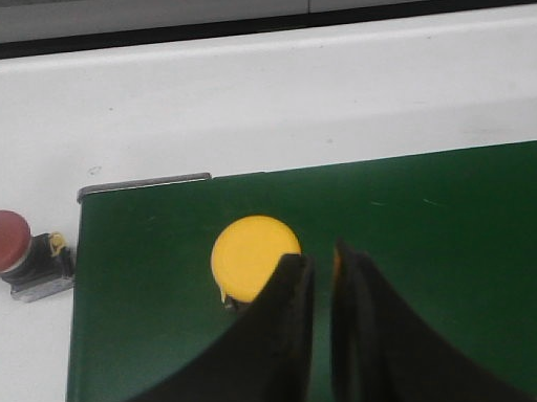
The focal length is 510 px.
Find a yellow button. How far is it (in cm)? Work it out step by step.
Pixel: (250, 247)
Edges: (219, 285), (280, 222)
Size in the image = √((280 − 219)² + (285 − 222)²) = 88 px
Actual size ≈ 4.2 cm
Distance from the camera = focal length × actual size / size in the image = 510 × 4.2 / 88 = 24.3 cm
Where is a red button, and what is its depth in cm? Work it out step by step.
Pixel: (7, 229)
Edges: (8, 210), (8, 268)
Size in the image = 268 − 210 = 58 px
Actual size ≈ 3.3 cm
Distance from the camera = focal length × actual size / size in the image = 510 × 3.3 / 58 = 29.0 cm
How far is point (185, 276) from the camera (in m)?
0.29
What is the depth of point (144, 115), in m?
0.41
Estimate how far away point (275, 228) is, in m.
0.25
